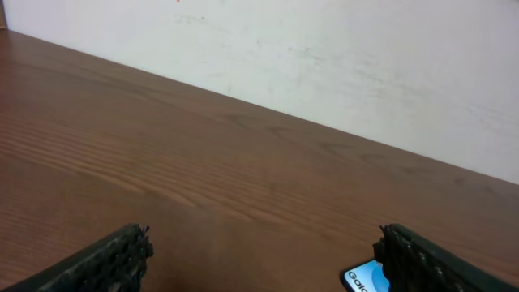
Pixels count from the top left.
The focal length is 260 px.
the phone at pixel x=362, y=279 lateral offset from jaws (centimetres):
11.2 right
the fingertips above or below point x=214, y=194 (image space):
below
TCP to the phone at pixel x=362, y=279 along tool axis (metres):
0.124
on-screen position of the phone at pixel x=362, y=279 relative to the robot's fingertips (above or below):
below
